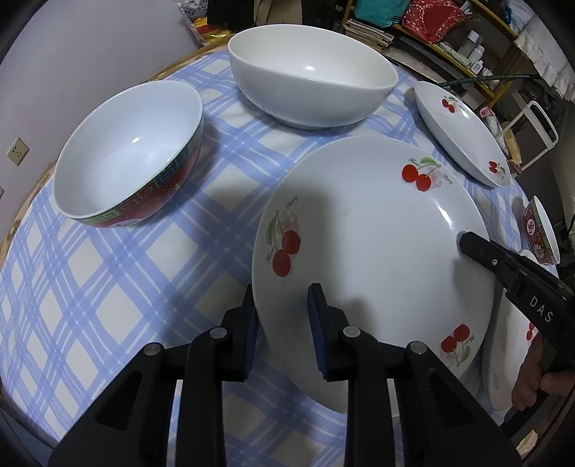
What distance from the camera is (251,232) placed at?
131mm

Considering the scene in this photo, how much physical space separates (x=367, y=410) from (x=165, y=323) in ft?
0.370

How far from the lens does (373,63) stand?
0.145m

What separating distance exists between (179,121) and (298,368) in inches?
6.62

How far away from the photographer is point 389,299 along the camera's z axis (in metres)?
0.131

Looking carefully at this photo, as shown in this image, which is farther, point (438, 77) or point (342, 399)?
point (438, 77)

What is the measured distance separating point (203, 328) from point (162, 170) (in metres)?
0.086

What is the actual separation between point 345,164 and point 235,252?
9.1 centimetres

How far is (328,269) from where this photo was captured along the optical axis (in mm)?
133

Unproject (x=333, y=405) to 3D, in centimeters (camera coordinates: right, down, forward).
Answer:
(2.5, 8.8, 8.7)

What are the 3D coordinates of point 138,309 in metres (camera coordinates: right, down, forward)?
(-0.089, 0.046, 0.108)

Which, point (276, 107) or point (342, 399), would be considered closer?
point (342, 399)

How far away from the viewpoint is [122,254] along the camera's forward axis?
0.118 metres

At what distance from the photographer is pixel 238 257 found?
0.412 ft

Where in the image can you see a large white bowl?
(309, 75)

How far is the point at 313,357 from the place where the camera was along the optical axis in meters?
0.107

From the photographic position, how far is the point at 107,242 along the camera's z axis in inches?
4.67

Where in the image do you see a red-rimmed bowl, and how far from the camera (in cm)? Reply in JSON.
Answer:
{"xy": [126, 155], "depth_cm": 13.3}

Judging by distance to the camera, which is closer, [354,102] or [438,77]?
[354,102]

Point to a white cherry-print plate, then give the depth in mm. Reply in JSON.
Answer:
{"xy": [367, 230], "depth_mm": 144}
